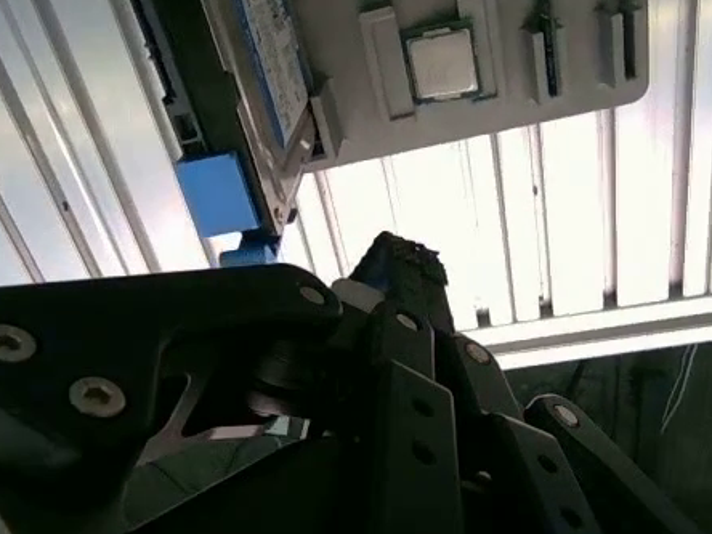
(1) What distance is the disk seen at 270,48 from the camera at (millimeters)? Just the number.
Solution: 254
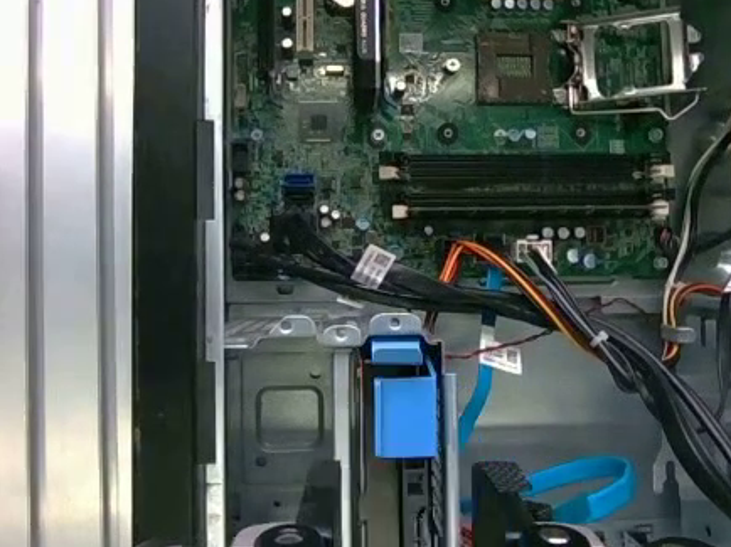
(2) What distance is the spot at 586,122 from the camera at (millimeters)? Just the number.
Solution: 371
